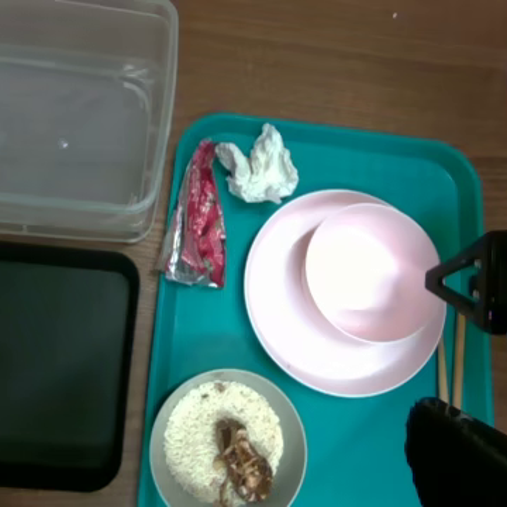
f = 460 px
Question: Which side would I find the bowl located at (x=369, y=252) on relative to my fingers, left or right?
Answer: Right, that's it.

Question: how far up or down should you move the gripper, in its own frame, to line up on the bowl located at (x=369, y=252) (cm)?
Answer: For the arm to point straight at the bowl located at (x=369, y=252), its up/down shift in the end effector's frame is 11.6 centimeters down.

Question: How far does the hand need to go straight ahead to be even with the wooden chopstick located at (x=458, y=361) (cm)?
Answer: Around 26.2 centimeters to go.

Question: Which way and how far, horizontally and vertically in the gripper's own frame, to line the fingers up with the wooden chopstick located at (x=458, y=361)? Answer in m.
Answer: Move 0.246 meters right and 0.200 meters down.

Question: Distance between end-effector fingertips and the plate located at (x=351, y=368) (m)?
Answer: About 0.347 meters from the plate located at (x=351, y=368).

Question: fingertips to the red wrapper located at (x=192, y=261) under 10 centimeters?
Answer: Nope

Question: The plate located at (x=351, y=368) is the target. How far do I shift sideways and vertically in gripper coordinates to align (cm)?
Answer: The alignment correction needed for the plate located at (x=351, y=368) in the gripper's frame is 14.2 centimeters right and 19.7 centimeters down.

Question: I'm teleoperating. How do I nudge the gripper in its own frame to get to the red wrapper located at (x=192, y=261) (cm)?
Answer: Move the gripper 0.1 centimeters right, 10.5 centimeters down and 27.8 centimeters forward.

